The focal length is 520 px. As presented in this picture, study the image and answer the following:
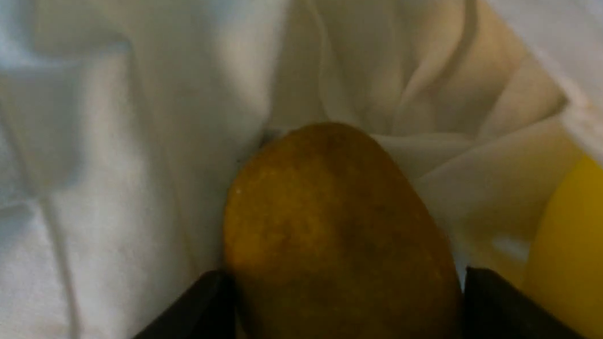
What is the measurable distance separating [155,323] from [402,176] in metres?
0.059

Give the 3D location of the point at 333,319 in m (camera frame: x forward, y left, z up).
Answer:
(0.102, -0.006, -0.030)

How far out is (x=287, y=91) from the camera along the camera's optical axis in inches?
5.09

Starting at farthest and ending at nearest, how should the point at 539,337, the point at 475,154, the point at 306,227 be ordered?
the point at 475,154 → the point at 306,227 → the point at 539,337

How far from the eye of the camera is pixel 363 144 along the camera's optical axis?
113 mm

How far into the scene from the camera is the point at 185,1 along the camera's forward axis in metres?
0.122

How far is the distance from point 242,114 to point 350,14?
0.041 metres

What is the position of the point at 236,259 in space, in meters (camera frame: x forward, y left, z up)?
(0.111, 0.014, -0.019)

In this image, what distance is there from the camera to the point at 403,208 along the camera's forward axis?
4.28 inches

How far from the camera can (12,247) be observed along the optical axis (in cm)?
11.7

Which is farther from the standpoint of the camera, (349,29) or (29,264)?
(349,29)

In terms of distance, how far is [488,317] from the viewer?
98mm

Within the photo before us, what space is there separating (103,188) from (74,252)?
0.016m

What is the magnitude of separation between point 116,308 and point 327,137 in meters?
0.059

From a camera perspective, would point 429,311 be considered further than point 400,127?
No

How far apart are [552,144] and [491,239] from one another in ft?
0.096

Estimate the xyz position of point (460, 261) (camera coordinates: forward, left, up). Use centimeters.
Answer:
(13.6, -4.2, -2.5)

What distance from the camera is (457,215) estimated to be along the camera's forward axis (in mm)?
135

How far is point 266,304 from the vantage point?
0.106 metres

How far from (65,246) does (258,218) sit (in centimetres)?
4.4

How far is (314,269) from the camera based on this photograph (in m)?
0.104

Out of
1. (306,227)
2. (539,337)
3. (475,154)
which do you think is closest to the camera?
(539,337)
